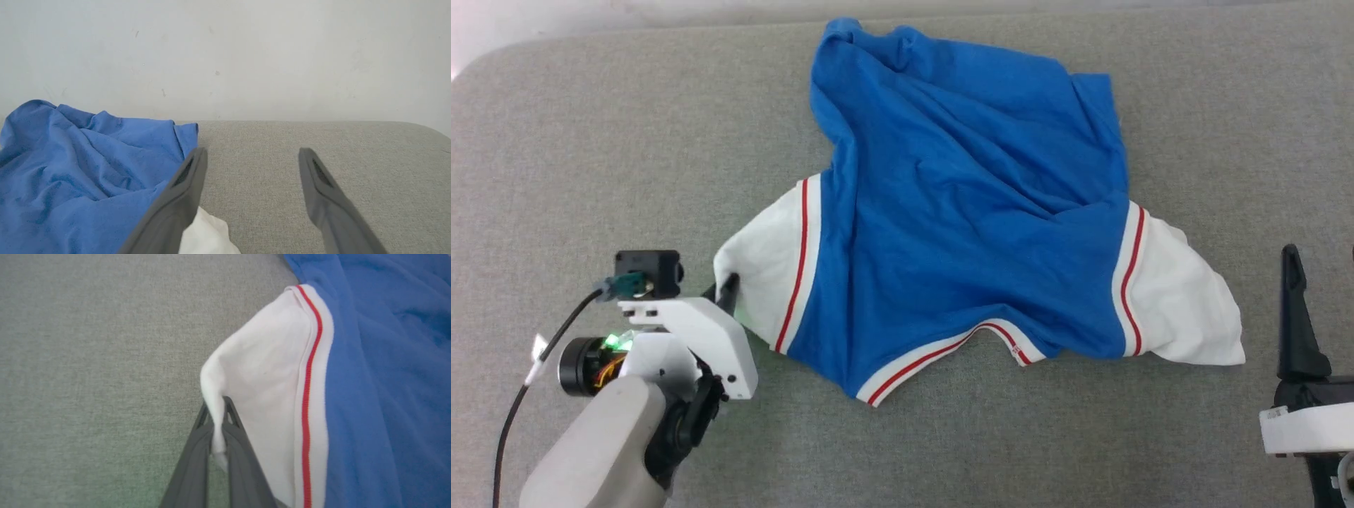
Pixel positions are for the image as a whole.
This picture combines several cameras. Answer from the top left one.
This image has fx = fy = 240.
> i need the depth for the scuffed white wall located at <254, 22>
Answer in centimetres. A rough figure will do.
The z-distance from the camera to the scuffed white wall located at <254, 22> is 45cm.
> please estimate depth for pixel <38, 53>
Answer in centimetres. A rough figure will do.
The distance between the lens and pixel <38, 53> is 52cm.
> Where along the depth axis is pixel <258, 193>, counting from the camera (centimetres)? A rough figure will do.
Pixel <258, 193> is at a depth of 27cm.
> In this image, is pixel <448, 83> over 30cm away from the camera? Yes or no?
yes
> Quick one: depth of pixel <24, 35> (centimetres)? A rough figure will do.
Along the camera's viewing axis, pixel <24, 35> is 50cm out.
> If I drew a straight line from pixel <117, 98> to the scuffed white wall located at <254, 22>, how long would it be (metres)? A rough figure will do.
The scuffed white wall located at <254, 22> lies at a distance from pixel <117, 98> of about 0.35m.
